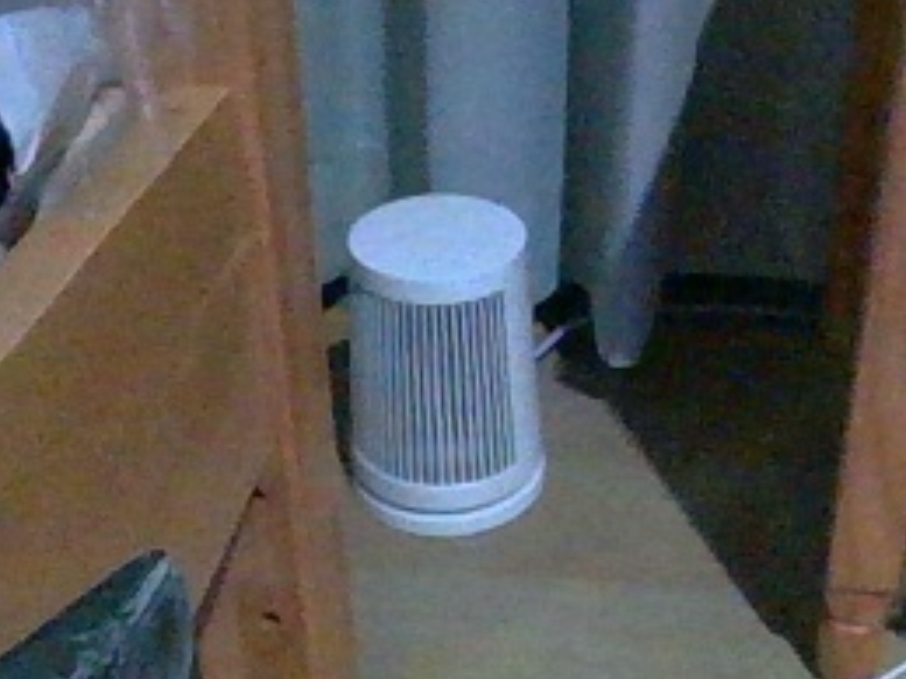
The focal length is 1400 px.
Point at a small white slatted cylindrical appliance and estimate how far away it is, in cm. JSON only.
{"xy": [446, 362], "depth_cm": 84.6}
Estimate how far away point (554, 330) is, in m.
1.062
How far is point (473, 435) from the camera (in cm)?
87.8
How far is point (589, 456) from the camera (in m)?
0.976
